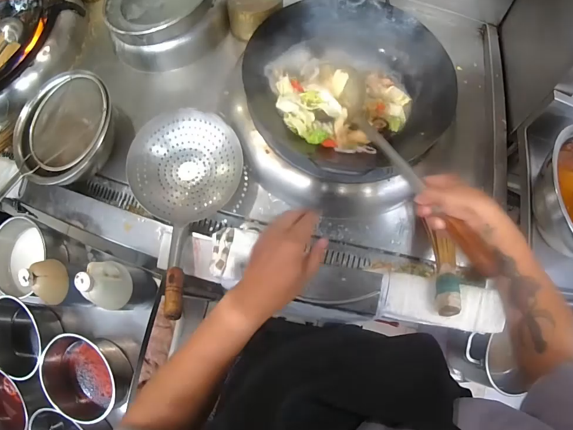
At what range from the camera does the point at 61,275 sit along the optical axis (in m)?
0.543

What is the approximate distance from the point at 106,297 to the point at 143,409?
0.224 metres

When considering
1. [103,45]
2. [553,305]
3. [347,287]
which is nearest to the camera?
[553,305]

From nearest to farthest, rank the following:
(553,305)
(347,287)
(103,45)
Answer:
1. (553,305)
2. (347,287)
3. (103,45)

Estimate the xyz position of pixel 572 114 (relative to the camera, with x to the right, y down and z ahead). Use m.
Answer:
(0.649, -0.202, 0.609)

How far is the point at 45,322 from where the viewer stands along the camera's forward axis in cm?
66.6

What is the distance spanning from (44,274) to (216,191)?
15.65 inches

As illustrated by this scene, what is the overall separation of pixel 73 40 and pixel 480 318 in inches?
53.37

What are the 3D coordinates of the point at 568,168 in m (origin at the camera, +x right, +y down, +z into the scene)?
(0.637, -0.081, 0.638)

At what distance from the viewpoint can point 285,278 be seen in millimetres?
423

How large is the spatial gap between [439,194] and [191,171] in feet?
1.779

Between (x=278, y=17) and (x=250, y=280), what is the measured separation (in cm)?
57.3

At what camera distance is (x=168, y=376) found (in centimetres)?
38.2

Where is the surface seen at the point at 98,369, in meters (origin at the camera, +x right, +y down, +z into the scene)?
(-0.373, 0.321, 0.613)

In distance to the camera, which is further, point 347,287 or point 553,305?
point 347,287

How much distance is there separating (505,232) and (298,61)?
57.2cm

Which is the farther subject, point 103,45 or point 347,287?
point 103,45

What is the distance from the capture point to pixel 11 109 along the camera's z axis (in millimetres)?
846

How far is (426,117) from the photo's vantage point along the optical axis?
0.680m

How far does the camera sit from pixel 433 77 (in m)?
0.681

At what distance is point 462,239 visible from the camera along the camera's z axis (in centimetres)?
43.6

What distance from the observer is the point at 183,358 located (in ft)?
1.284
